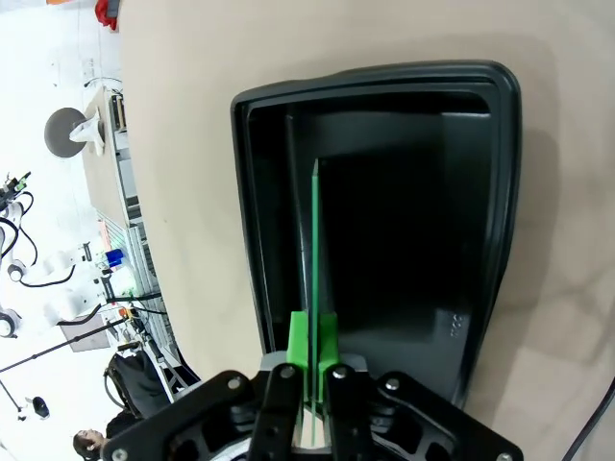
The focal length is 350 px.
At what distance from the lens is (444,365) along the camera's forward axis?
0.15 meters

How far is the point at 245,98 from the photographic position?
15.9 centimetres

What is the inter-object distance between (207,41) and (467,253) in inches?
9.11

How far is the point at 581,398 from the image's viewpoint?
10.1cm

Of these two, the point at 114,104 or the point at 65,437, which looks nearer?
the point at 114,104

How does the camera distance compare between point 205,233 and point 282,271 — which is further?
point 205,233

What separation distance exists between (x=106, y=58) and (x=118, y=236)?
1.93 m

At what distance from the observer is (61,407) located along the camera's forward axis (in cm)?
212.7

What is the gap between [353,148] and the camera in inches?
6.24

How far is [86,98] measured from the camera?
7.555ft

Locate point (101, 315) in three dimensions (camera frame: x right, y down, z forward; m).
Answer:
(-1.461, 0.537, 2.097)

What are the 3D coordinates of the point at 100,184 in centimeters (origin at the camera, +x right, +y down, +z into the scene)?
(-105.7, -28.0, 152.2)

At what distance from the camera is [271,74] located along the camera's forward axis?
185 millimetres

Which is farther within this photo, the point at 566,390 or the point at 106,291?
the point at 106,291

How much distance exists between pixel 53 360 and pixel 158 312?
5.292 feet

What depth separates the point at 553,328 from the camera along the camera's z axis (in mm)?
108

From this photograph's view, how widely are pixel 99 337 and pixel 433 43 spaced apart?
2.90 meters
